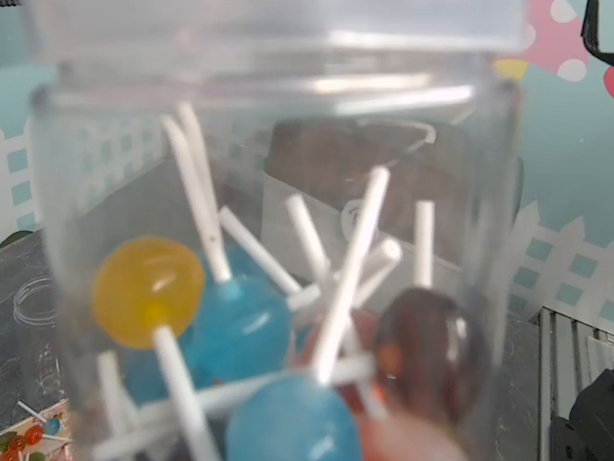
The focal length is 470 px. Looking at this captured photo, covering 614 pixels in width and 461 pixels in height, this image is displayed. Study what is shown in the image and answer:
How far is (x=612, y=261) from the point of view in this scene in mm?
702

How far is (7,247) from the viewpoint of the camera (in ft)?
2.096

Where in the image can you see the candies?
[289,436]

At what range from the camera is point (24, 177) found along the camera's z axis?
686 millimetres

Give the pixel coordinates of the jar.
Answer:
(275, 291)

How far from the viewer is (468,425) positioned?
0.215 ft

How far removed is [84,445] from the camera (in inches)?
2.60

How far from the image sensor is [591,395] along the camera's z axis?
434 mm

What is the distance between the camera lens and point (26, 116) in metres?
0.652

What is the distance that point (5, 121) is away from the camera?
2.056 ft

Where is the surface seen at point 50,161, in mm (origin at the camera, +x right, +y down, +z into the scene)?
(-32, -8, 55)

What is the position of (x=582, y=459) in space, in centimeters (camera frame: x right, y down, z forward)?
(25.6, 19.8, 46.8)

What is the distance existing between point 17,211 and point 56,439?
392mm

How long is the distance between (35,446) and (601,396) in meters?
0.499
